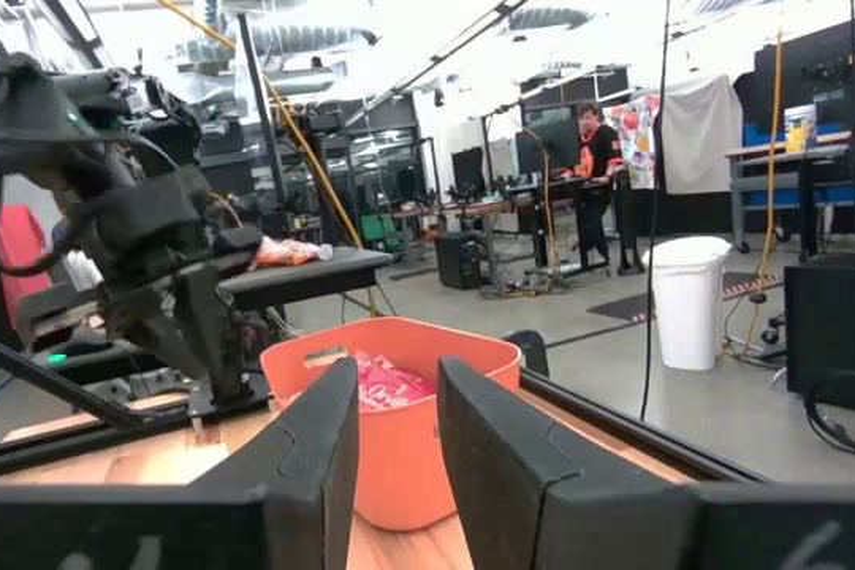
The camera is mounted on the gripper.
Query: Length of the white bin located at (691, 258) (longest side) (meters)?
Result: I'd put the white bin located at (691, 258) at 0.66 m.
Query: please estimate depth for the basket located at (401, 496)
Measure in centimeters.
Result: The depth is 42 cm.
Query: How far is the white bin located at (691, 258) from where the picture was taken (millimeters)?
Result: The white bin located at (691, 258) sits about 2377 mm away.
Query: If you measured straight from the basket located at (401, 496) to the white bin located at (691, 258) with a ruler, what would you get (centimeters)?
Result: Around 251 cm, point to point.
